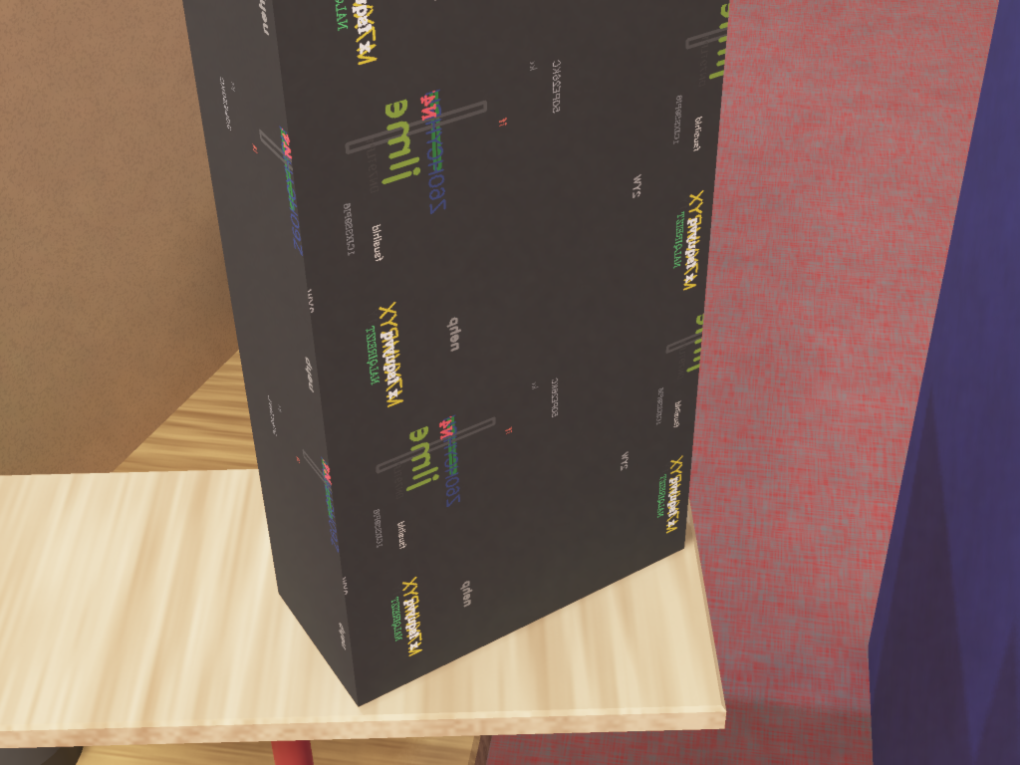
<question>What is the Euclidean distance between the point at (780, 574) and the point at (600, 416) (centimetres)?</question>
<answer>131.7 centimetres</answer>
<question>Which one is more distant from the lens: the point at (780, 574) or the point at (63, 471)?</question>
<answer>the point at (780, 574)</answer>
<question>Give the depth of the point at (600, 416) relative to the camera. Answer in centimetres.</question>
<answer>32.0 centimetres</answer>
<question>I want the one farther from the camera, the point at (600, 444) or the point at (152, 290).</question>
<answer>the point at (152, 290)</answer>
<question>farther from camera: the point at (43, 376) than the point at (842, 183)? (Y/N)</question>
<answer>N</answer>
